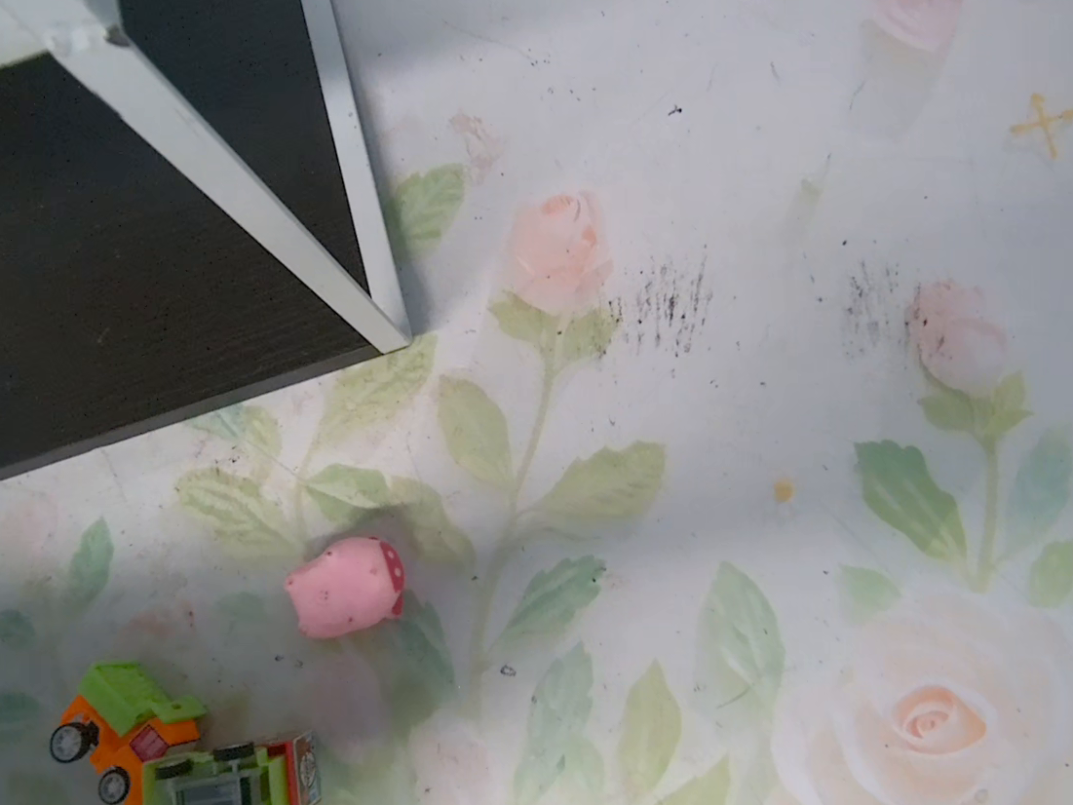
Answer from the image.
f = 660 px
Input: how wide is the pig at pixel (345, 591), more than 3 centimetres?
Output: Yep
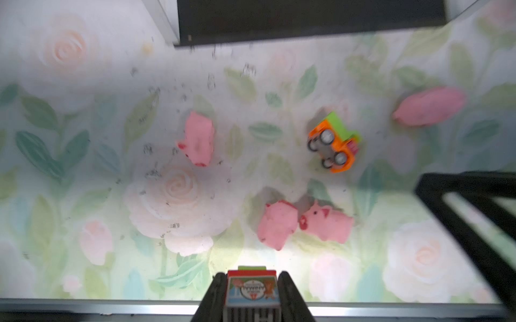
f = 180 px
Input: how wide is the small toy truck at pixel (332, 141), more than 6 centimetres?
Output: Nope
